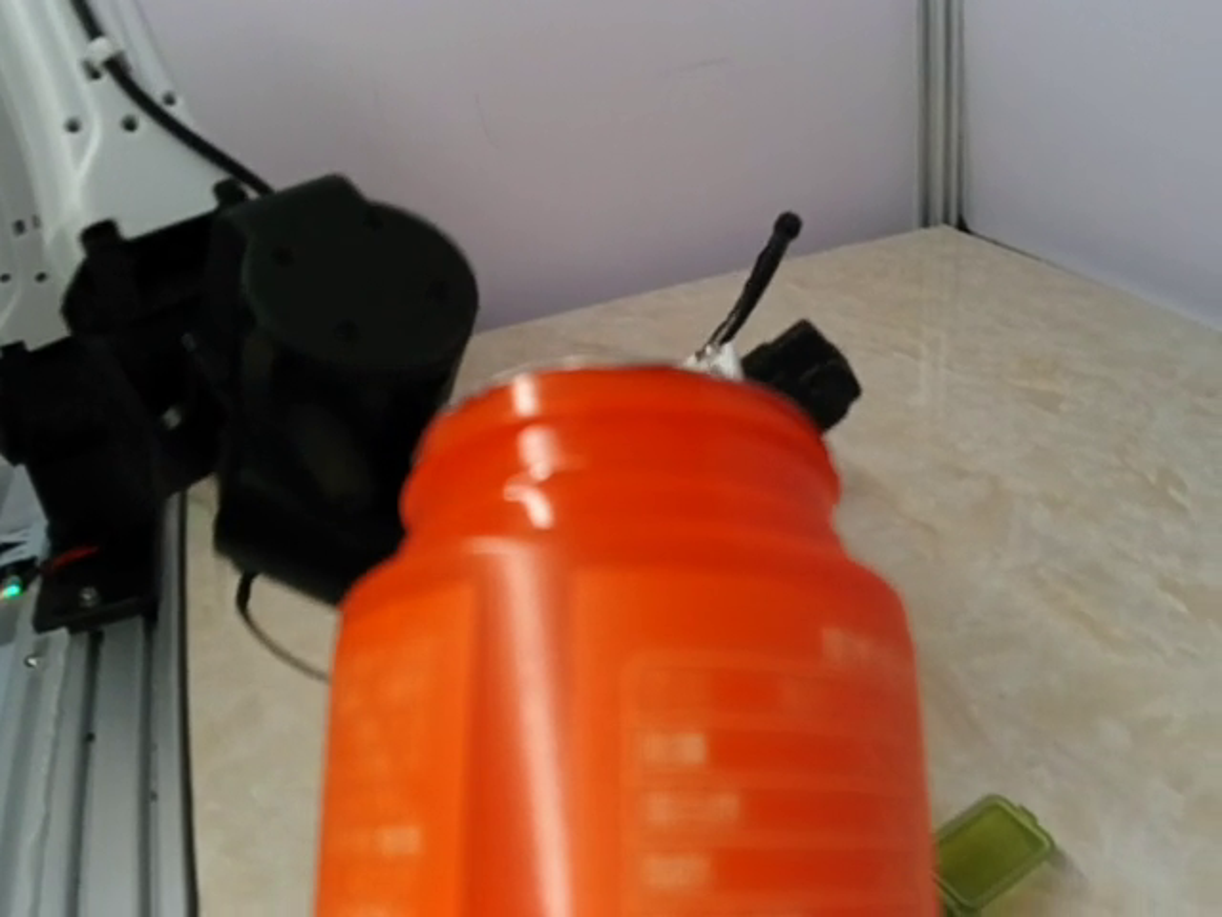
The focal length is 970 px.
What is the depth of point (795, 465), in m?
0.080
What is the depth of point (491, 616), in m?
0.065
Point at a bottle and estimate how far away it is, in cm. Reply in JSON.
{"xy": [625, 679], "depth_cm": 6.1}
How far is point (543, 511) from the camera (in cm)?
7.0
